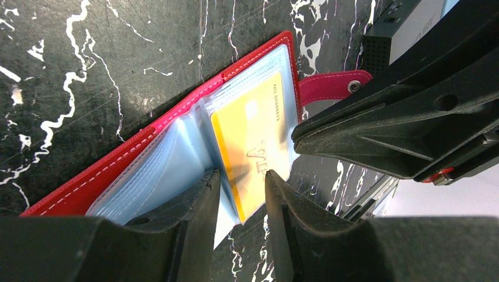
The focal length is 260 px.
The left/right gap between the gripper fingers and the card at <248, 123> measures 0.4 centimetres to the right.
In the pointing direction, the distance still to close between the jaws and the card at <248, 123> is 1.7 centimetres.
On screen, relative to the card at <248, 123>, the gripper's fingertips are lower.
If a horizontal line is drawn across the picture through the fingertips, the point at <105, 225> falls below it.
